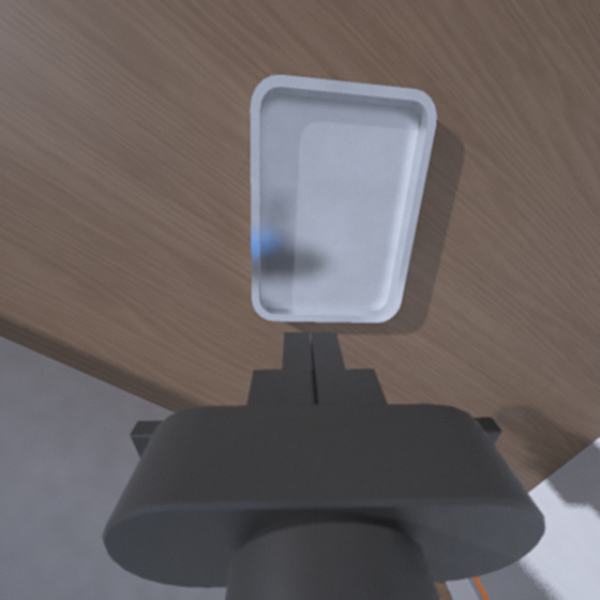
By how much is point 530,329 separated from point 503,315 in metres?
0.038

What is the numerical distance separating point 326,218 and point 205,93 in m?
0.114

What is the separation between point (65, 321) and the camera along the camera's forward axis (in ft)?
0.709

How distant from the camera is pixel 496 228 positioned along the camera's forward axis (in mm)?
220

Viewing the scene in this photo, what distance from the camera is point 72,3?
0.500 ft

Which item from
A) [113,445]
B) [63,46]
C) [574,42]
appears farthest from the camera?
[113,445]

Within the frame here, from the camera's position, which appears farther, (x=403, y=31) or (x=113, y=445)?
(x=113, y=445)

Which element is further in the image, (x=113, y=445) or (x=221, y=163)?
(x=113, y=445)

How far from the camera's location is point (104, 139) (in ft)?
0.577

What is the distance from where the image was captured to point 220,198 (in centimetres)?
19.4

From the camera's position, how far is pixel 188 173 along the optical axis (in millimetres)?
187

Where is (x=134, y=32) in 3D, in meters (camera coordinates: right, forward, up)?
(-0.101, 0.159, 0.163)

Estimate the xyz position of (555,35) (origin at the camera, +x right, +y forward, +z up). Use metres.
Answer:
(0.174, 0.177, 0.180)

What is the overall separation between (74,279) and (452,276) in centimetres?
31.4

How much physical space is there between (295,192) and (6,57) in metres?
0.190

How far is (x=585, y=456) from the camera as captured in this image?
0.322 meters

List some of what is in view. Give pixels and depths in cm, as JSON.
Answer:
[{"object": "tray", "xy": [334, 196], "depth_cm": 19.8}]

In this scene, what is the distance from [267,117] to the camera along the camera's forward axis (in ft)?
0.580
